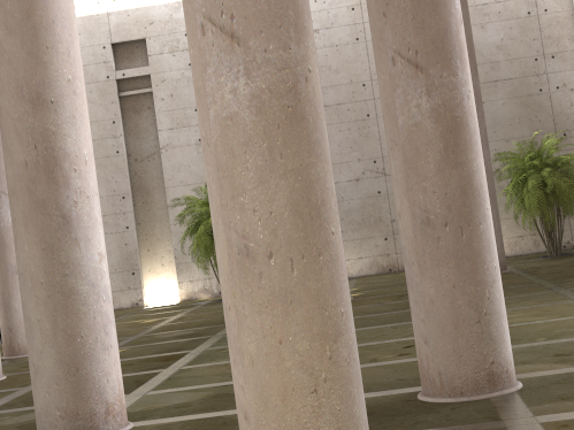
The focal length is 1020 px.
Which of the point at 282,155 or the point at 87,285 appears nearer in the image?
the point at 282,155

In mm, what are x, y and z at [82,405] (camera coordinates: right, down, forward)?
(-1772, 1644, 8937)

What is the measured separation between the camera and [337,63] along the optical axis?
1089 inches

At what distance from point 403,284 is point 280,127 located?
55.9 ft

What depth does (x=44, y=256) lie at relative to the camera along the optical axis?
8949 millimetres

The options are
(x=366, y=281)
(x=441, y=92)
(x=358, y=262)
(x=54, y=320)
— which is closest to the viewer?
(x=441, y=92)

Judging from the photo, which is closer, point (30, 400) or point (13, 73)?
point (13, 73)

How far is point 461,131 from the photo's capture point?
8410 mm

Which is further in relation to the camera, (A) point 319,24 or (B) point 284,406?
(A) point 319,24

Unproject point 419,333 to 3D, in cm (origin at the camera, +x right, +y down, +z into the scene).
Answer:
(111, 100, 859)

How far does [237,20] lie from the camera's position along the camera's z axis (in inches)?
238

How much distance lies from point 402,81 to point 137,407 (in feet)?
14.4

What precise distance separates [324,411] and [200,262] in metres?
19.7

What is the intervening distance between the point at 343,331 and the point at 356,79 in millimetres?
21931

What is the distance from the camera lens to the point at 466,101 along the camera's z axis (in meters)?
8.48

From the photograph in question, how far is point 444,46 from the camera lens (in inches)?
331

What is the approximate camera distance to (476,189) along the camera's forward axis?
27.7 feet

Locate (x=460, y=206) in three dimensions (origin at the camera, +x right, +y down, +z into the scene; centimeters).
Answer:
(143, -7, 836)

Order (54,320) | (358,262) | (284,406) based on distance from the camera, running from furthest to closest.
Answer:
1. (358,262)
2. (54,320)
3. (284,406)

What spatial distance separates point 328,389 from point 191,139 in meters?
22.4

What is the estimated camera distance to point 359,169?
2761cm

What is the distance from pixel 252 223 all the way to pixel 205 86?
0.89 metres

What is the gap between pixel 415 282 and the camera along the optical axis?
8539mm
